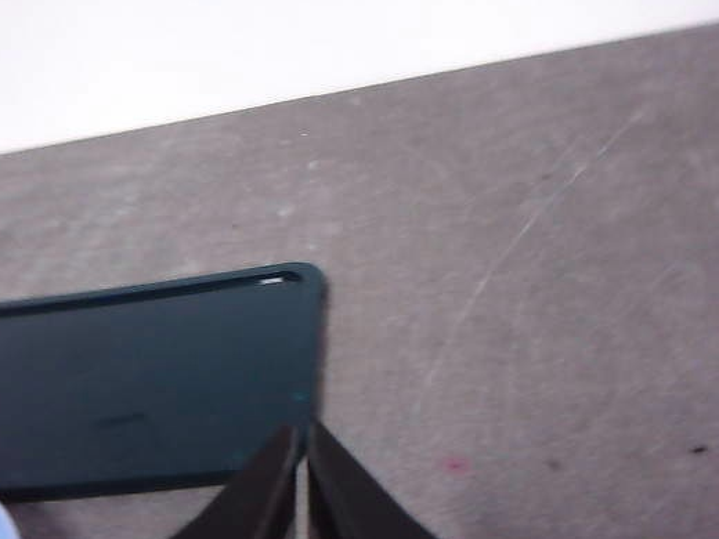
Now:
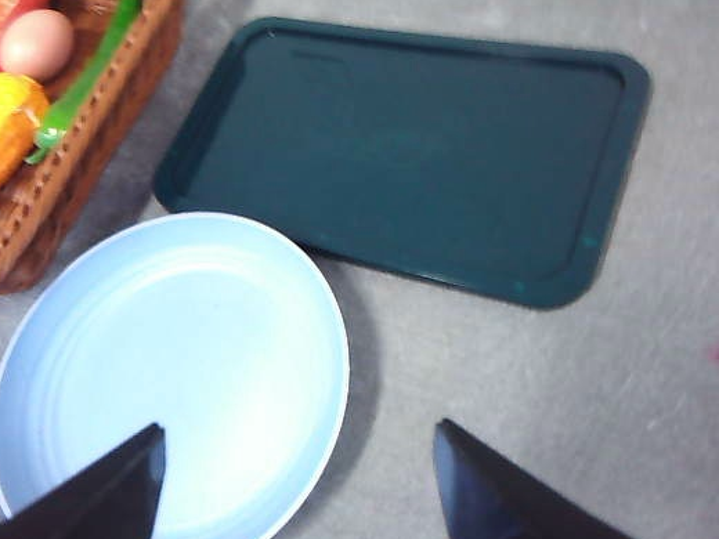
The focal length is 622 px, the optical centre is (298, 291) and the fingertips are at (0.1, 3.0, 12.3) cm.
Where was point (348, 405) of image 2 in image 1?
out of view
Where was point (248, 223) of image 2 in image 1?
out of view
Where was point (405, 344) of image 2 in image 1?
out of view
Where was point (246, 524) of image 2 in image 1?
out of view
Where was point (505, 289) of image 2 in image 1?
[224, 462]
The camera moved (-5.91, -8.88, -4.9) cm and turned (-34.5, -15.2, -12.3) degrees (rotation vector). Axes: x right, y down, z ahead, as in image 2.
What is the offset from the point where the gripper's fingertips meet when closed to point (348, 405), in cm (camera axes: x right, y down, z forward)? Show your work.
Same point in image 1: out of view, so can't triangulate
Estimated depth: about 31.5 cm
Right of the camera = (x - centre x) * depth / focal length = (348 - 298) * 31.5 / 622 = 2.5 cm
Down from the camera = (y - centre y) * depth / focal length = (405 - 291) * 31.5 / 622 = 5.8 cm
From the fingertips = (right, down, depth) - fingertips = (2.5, 5.8, 31.5) - (0.1, 3.0, 12.3) = (2.4, 2.8, 19.2) cm
If I closed now, would that point be between the fingertips? no
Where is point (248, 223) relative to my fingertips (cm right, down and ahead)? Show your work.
Same point in image 1: out of view, so can't triangulate
Estimated depth: about 34.4 cm
Right of the camera = (x - centre x) * depth / focal length = (248 - 298) * 34.4 / 622 = -2.8 cm
Down from the camera = (y - centre y) * depth / focal length = (223 - 291) * 34.4 / 622 = -3.8 cm
From the fingertips = (right, down, depth) - fingertips = (-2.8, -3.8, 34.4) - (0.1, 3.0, 12.3) = (-2.9, -6.8, 22.1) cm
If I closed now, would that point be between the fingertips? no
